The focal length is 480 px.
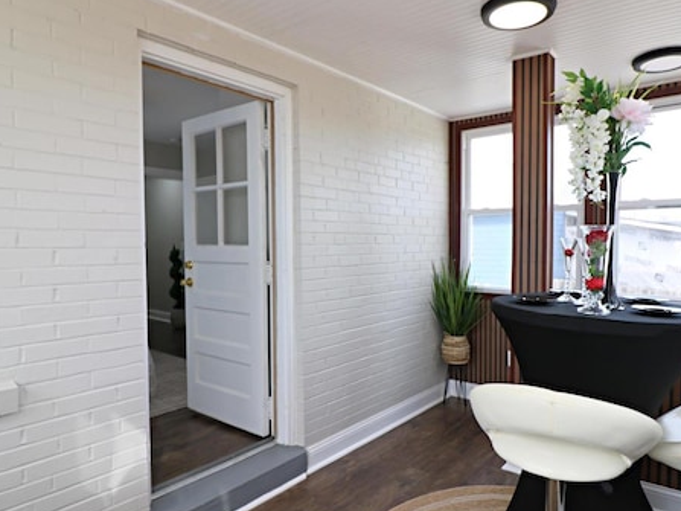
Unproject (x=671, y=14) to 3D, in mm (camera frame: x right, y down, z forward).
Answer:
(1668, -1212, 2393)

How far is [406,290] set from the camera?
12.8 ft

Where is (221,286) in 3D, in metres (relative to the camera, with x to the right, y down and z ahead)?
(-0.83, 0.22, 3.41)

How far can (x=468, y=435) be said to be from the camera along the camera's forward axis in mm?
3517

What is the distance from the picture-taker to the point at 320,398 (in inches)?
124

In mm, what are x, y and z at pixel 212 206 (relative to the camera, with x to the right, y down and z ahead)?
(-922, -350, 3525)

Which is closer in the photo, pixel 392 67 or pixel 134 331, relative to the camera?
pixel 134 331

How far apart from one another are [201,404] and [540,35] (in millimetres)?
3317

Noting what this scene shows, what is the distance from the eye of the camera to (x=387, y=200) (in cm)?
370

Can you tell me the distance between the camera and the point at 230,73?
268 centimetres

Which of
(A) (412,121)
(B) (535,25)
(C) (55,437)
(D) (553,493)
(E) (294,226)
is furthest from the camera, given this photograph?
(A) (412,121)

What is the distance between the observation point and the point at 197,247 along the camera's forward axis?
3.60m

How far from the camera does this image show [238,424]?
3294 mm

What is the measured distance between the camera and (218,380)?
3445mm

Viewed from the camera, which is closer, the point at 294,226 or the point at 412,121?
the point at 294,226

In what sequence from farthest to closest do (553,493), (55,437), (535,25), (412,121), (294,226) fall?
1. (412,121)
2. (294,226)
3. (535,25)
4. (55,437)
5. (553,493)

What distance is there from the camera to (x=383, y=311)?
3667 mm

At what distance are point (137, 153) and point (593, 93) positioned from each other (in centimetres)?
201

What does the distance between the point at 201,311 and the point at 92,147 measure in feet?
5.71

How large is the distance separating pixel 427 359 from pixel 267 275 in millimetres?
1805

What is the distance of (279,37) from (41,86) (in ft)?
4.19

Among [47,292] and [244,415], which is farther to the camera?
[244,415]

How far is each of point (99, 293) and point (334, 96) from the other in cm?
194
